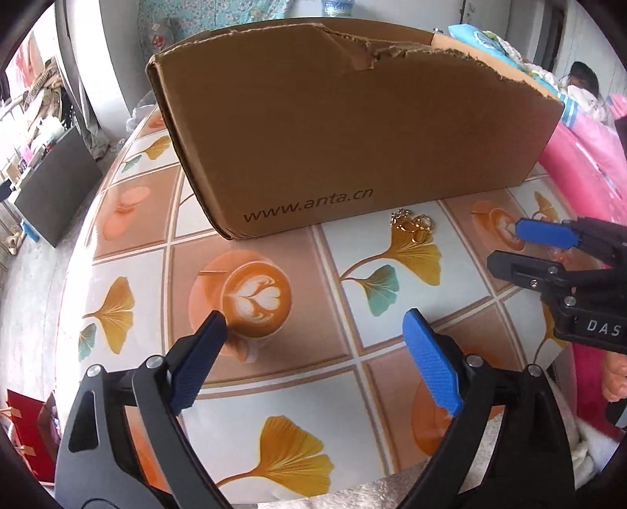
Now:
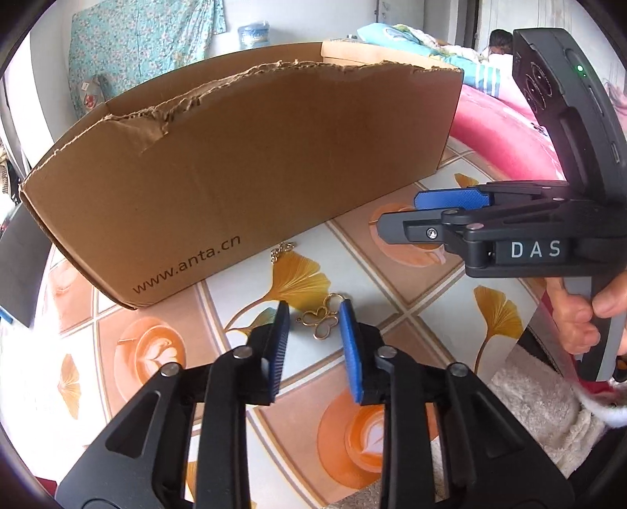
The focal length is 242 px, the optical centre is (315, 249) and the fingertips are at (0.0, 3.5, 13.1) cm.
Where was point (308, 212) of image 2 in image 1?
[429, 187]
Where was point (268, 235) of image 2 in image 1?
[393, 197]
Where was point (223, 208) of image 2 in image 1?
[372, 159]
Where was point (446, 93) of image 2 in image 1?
[548, 121]
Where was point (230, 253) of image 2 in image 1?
[355, 204]
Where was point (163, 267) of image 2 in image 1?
[289, 200]
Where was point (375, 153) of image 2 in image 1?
[491, 153]
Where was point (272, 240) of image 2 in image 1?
[393, 203]
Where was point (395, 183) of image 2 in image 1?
[493, 184]
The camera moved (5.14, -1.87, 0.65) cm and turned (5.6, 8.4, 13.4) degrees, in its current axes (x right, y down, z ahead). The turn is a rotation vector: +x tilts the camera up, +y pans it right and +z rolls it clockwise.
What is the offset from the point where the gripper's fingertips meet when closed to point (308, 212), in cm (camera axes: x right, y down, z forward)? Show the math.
Same point in image 1: (429, 187)
Lens distortion: too large to triangulate
Depth ≈ 15.9 cm
Right of the camera = (x - centre x) * depth / focal length = (308 - 315) * 15.9 / 242 = -0.5 cm
Down from the camera = (y - centre y) * depth / focal length = (212 - 249) * 15.9 / 242 = -2.4 cm
Offset = (right, down, depth) - fingertips = (-0.5, -2.4, 15.9) - (0.0, 3.5, 13.1) = (-0.5, -5.9, 2.8) cm
Is that point where the fingertips would close? no
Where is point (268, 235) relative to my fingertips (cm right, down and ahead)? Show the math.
Same point in image 1: (393, 197)
Lens distortion: small
With the camera's turn undone = (393, 197) rotated by (-5.6, -8.4, -13.4) degrees = (344, 211)
Parallax in x = 344 - 268 = 76 px
Pixels from centre = 344 - 315 = 29 px
Depth = (focal length * move right - pixels from centre * move ahead) / parallax = (242 * 5.14 - 29 * 0.65) / 76 = (1243.88 - 18.85) / 76 = 1225.03 / 76 = 16.1 cm
Right of the camera = (x - centre x) * depth / focal length = (268 - 315) * 16.1 / 242 = -3.1 cm
Down from the camera = (y - centre y) * depth / focal length = (235 - 249) * 16.1 / 242 = -0.9 cm
Offset = (right, down, depth) - fingertips = (-3.1, -0.9, 16.1) - (0.0, 3.5, 13.1) = (-3.1, -4.4, 3.0) cm
Is that point where the fingertips would close? no
